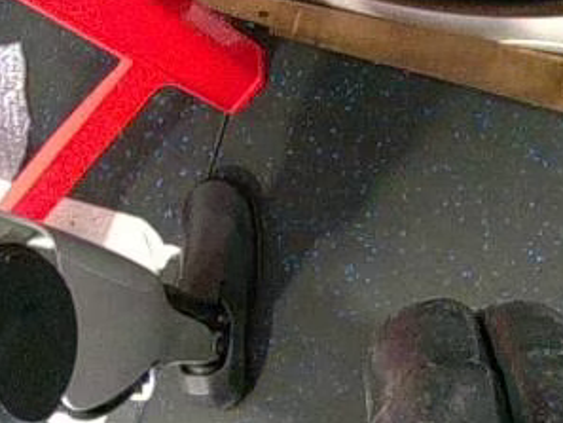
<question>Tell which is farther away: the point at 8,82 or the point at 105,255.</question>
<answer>point at 8,82</answer>
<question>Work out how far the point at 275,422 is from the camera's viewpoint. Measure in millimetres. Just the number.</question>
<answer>674</answer>
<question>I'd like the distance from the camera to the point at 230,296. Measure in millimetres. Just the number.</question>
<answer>653</answer>
